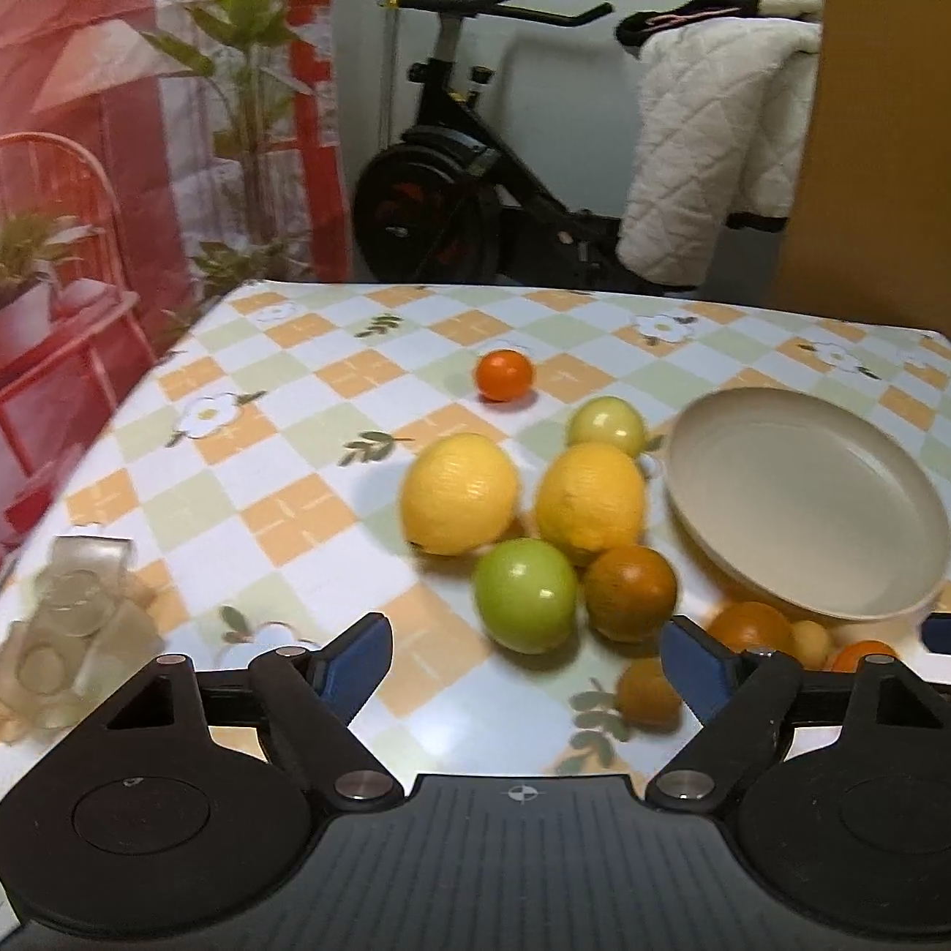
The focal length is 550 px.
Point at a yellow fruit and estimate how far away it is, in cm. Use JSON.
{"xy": [457, 497], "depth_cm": 24.7}
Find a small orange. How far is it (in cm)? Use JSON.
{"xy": [628, 586], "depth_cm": 22.1}
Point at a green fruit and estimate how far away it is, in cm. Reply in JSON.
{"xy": [522, 586], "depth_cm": 21.9}
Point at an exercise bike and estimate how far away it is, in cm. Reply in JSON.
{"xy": [449, 206], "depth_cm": 113.0}
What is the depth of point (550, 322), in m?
0.47
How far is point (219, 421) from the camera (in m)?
0.35
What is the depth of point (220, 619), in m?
0.24
